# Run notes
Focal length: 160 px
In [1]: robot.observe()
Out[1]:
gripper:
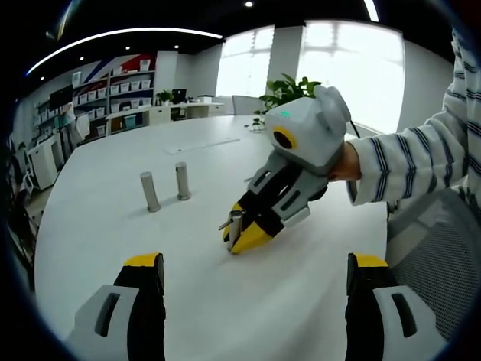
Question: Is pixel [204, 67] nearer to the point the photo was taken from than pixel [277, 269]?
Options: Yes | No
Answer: No

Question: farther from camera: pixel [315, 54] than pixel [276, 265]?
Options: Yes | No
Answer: Yes

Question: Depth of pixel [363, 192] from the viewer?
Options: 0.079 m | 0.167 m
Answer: 0.167 m

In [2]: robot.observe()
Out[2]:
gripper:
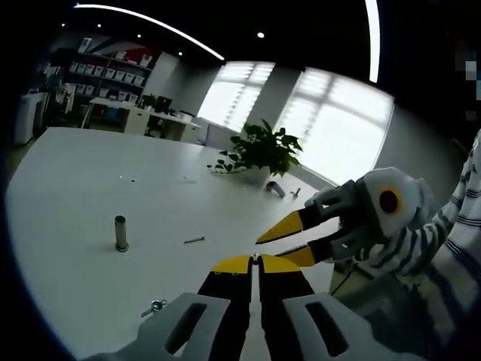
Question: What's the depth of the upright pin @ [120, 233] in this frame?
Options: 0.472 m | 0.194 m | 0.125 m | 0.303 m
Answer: 0.194 m

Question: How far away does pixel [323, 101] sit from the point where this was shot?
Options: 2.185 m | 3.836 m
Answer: 2.185 m

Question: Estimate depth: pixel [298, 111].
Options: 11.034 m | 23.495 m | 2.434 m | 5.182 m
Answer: 2.434 m

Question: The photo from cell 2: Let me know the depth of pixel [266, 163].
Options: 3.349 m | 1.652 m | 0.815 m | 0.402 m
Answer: 0.815 m

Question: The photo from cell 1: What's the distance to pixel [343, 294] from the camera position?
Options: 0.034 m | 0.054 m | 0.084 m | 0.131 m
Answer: 0.131 m

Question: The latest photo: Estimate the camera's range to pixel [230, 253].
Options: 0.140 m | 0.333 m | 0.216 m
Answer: 0.333 m

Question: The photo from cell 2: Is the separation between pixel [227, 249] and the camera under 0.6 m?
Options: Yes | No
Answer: Yes

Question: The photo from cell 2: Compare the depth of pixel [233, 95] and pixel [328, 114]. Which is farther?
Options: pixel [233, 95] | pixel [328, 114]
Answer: pixel [233, 95]

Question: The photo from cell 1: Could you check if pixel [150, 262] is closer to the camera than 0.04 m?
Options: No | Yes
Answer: No

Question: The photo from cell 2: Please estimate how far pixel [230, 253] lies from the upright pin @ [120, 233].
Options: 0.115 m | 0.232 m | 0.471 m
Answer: 0.232 m

